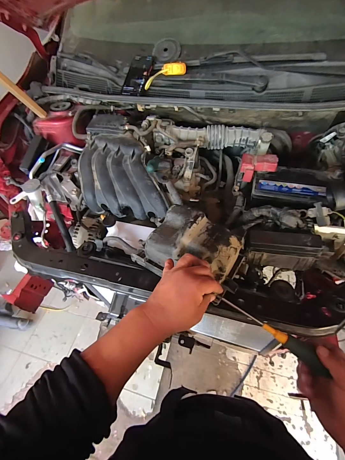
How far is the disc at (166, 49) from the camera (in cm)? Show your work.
Endpoints: (152, 51), (181, 51)
Physical span ≈ 9.9 cm
Span in the image = 181 − 152 = 29 px
Focal length ≈ 230 px
Depth = focal length × physical span ÷ span in the image = 230 × 9.9 ÷ 29 = 78.5 cm
